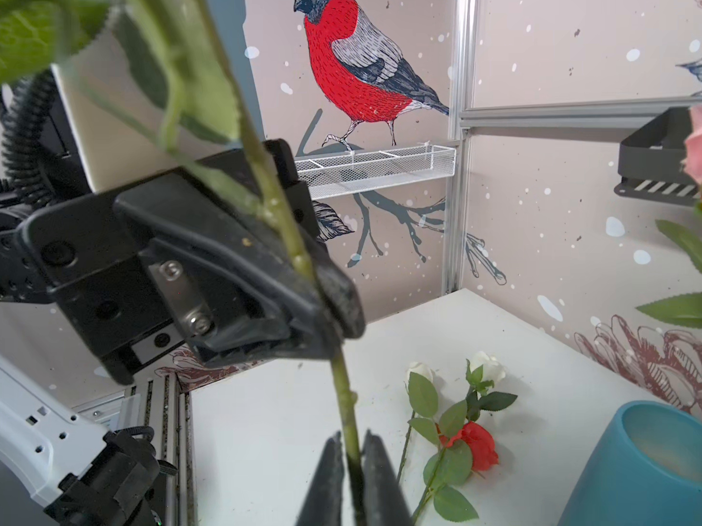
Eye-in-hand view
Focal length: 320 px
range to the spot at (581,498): 11.0 inches
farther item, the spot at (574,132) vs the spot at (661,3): the spot at (574,132)
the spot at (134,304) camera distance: 4.8 inches
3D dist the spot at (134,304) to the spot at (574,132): 28.1 inches
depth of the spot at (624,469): 9.4 inches
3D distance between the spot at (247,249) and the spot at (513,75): 30.3 inches
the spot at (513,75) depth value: 26.0 inches
